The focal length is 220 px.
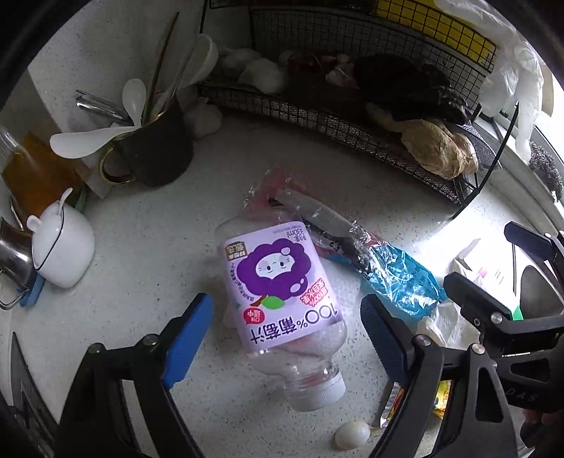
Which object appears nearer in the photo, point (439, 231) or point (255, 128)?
point (439, 231)

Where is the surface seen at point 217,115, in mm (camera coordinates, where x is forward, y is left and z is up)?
(242, 87, 159)

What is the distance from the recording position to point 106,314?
15.5 centimetres

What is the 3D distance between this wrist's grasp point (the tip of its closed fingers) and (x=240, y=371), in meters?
0.079

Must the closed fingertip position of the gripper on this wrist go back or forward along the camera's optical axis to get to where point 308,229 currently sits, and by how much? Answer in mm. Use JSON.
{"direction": "forward", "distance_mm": 62}

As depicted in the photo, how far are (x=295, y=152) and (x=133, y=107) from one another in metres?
0.202

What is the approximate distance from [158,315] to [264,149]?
21.2 cm

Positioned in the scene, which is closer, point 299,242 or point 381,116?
point 299,242

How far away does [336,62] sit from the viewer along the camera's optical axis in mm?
181

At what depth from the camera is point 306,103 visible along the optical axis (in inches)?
8.00

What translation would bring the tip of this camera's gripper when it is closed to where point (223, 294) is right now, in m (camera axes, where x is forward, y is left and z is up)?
(0.040, 0.050, -0.013)

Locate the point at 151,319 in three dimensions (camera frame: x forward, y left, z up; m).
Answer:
(0.158, 0.119, -0.075)

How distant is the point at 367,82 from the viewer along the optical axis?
167 millimetres

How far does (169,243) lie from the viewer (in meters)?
0.191

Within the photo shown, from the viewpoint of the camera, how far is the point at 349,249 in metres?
0.173

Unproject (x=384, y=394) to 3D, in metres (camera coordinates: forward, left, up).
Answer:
(0.130, -0.083, -0.130)

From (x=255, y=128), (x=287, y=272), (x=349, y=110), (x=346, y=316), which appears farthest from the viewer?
(x=255, y=128)

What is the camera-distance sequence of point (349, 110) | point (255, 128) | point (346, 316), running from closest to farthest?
1. point (346, 316)
2. point (349, 110)
3. point (255, 128)

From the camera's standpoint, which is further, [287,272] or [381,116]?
[381,116]

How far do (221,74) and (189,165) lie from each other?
128mm

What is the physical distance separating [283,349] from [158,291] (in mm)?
134

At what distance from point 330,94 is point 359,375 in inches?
10.46

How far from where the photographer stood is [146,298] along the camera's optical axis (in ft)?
0.545

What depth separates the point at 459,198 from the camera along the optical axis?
0.183 m

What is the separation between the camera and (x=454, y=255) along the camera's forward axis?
0.184 m

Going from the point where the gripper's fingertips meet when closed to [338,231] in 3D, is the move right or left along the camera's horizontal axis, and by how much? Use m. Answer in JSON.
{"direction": "right", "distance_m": 0.047}

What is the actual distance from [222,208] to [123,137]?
4.95 inches
